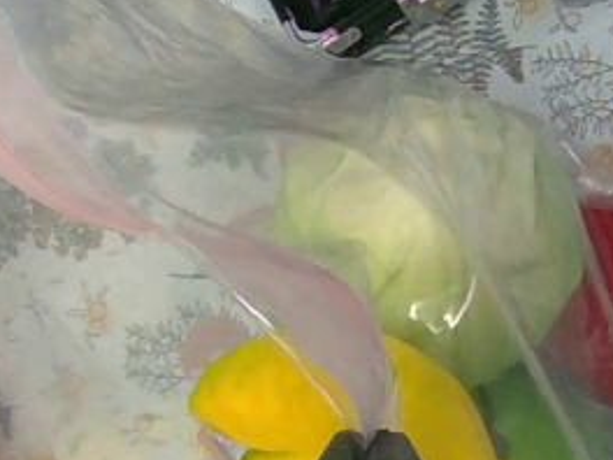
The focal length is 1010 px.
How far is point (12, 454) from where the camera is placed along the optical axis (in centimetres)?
47.5

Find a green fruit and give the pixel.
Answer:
(553, 449)

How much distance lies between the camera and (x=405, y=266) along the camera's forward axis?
0.274m

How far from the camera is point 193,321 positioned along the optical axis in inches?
17.95

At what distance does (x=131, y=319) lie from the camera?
18.43 inches

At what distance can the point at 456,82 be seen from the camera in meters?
0.434

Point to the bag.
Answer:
[149, 263]

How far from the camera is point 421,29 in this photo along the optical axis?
0.446 m

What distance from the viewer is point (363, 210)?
0.273 m

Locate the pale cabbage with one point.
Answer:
(428, 205)

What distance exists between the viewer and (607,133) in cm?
40.7
